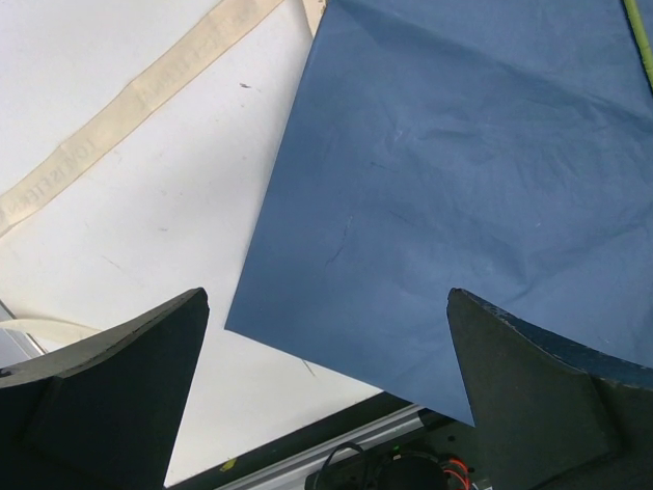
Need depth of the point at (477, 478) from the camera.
367 millimeters
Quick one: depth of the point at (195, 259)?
319 millimeters
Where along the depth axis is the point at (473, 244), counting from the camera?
297 millimeters
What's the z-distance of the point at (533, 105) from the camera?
265 millimeters
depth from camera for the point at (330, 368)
336 millimeters
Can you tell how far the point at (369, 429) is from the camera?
360 millimeters
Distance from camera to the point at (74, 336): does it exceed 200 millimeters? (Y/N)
Y
